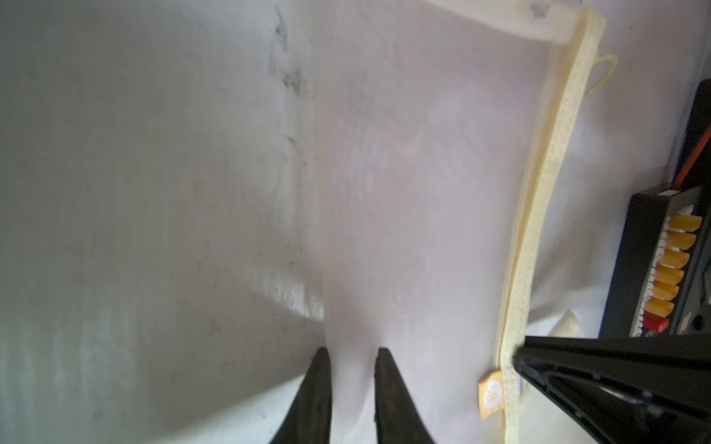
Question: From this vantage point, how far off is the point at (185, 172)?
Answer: 2.7 in

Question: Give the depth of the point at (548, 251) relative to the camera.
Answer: 5.8 in

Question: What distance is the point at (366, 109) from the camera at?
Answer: 3.3 in

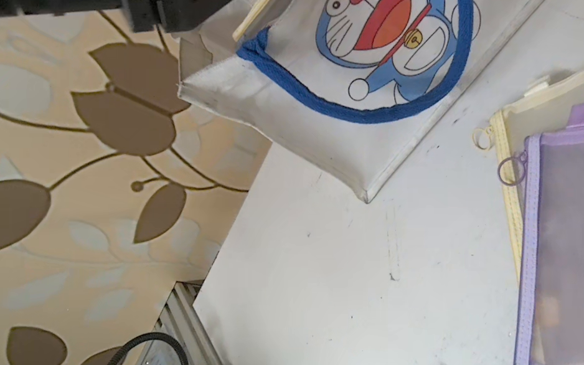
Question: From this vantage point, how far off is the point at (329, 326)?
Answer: 19.6 in

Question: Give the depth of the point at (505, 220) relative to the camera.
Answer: 14.1 in

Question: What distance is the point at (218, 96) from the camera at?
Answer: 14.8 in

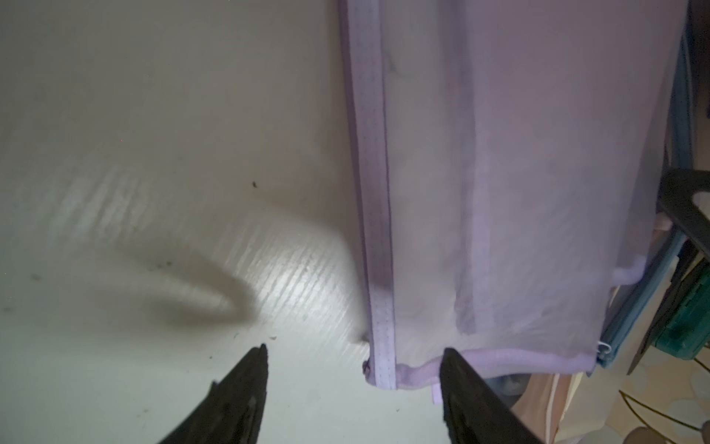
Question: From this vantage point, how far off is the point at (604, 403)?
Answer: 12.2 in

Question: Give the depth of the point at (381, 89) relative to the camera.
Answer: 3.5 in

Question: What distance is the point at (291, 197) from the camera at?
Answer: 3.9 in

